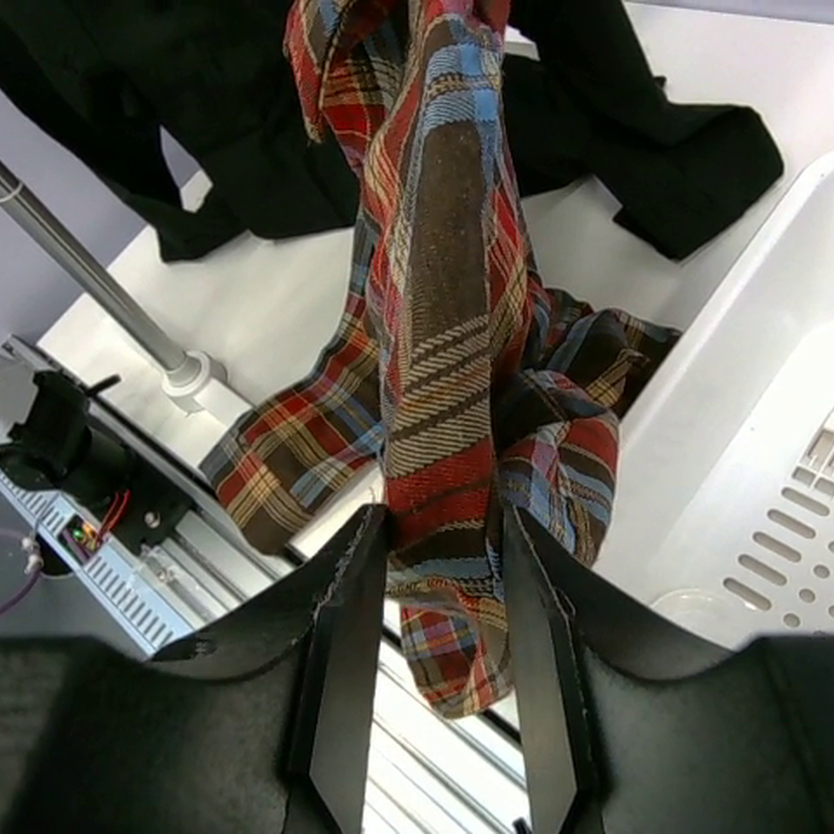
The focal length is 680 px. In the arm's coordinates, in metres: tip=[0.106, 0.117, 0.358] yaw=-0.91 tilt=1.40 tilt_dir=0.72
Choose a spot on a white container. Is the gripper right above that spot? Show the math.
White container: at (808, 485)
Going straight down, the gripper lands at: (441, 513)
Error right in the picture ≈ 0.143 m
Error up in the picture ≈ 0.127 m
Picture right, in the arm's axes = (cos(yaw), sin(yaw)) = (cos(-0.91), sin(-0.91)) = (0.614, -0.790)
Picture up, in the arm's axes = (-sin(yaw), cos(yaw)) = (0.790, 0.614)
Move = error right × picture right + error up × picture up = 0.143 × (0.614, -0.790) + 0.127 × (0.790, 0.614) = (0.188, -0.035) m
Target = tip + move = (0.106, 0.117) + (0.188, -0.035) = (0.294, 0.082) m
Length of the move = √(0.188² + (-0.035)²) = 0.191 m
Lined up (within 0.02 m)? 0.191 ≥ 0.02, so no
